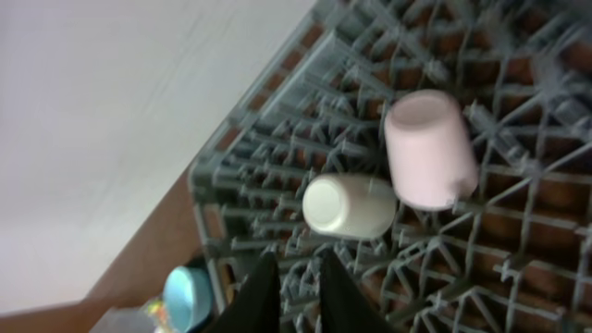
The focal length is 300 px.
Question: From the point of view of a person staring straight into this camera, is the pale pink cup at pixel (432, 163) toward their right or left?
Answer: left

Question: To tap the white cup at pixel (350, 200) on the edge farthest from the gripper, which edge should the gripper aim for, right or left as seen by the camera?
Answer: right

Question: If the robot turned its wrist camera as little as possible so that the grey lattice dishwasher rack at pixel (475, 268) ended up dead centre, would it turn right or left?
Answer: right

